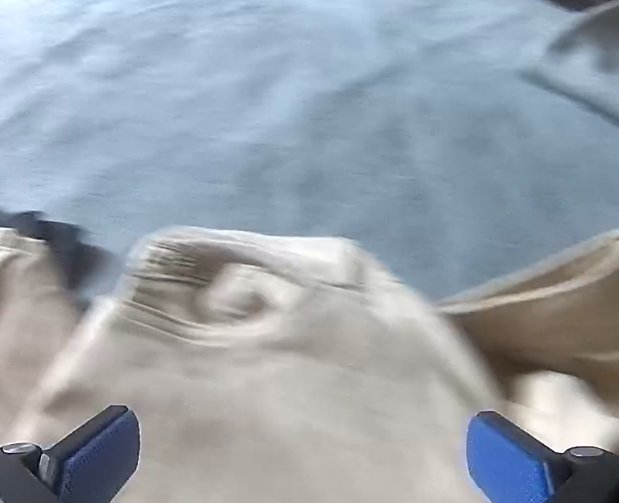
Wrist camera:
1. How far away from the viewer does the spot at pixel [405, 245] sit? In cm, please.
38.5 centimeters
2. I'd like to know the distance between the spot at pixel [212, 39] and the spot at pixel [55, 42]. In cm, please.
17.1 centimeters
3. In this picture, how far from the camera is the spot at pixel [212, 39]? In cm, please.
58.3 centimeters
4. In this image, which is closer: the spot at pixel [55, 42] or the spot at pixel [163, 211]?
the spot at pixel [163, 211]
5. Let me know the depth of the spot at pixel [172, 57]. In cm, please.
55.0 centimeters
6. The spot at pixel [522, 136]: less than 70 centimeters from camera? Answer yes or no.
yes
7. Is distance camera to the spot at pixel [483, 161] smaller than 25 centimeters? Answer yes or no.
no
